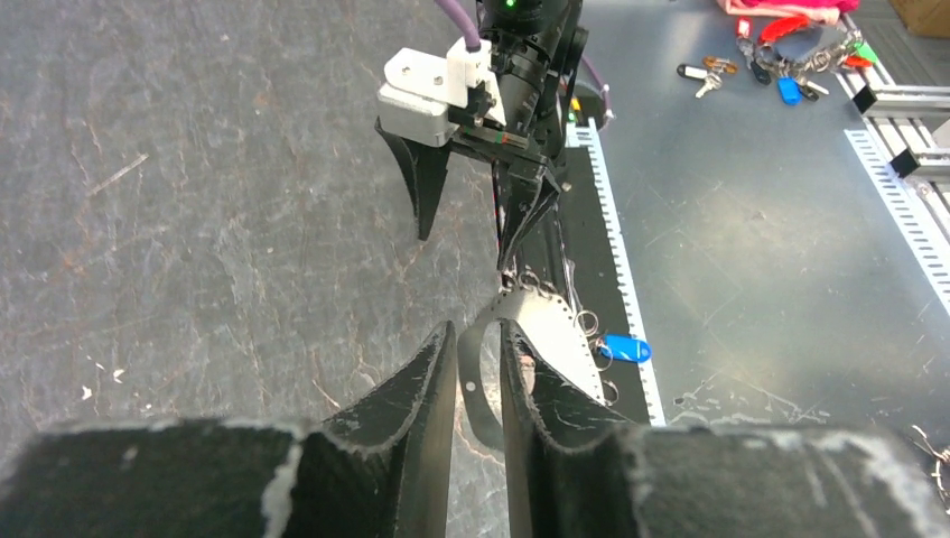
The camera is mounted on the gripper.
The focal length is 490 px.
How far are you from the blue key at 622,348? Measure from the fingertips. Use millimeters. roughly 327mm
